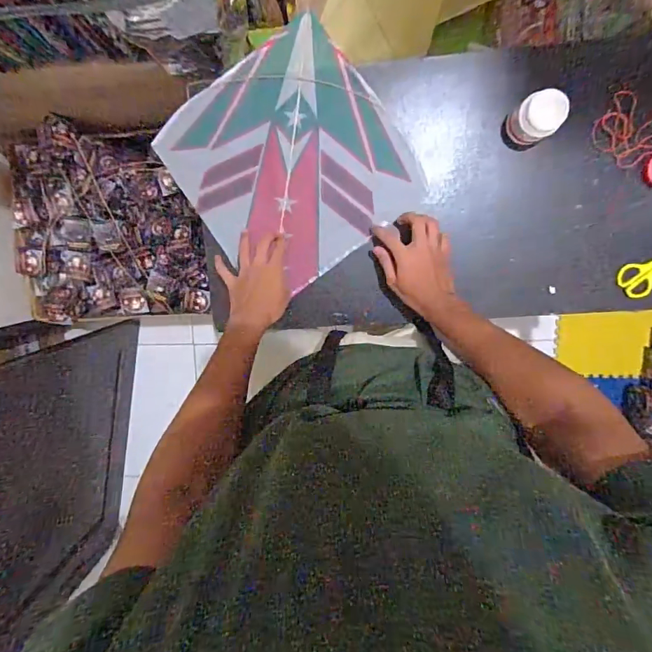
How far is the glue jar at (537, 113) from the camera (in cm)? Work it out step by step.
Opposite edges: (514, 142), (563, 92)
Real size ≈ 10.0 cm
Size in pixels = √((563 - 514)² + (142 - 92)²) = 70 px
Focal length ≈ 430 px
Distance = focal length × real size / size in pixels = 430 × 10.0 / 70 = 61.4 cm
